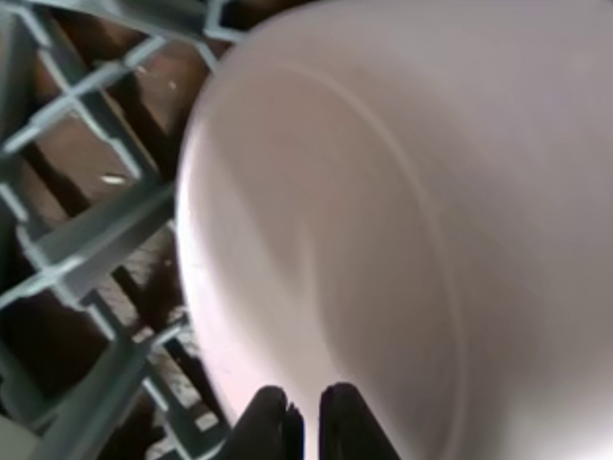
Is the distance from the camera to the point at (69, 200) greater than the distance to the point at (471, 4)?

Yes.

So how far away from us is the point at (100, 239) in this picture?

About 18.9 cm.

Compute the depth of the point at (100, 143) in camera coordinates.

About 19.9 cm.

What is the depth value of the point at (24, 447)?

About 19.6 cm.

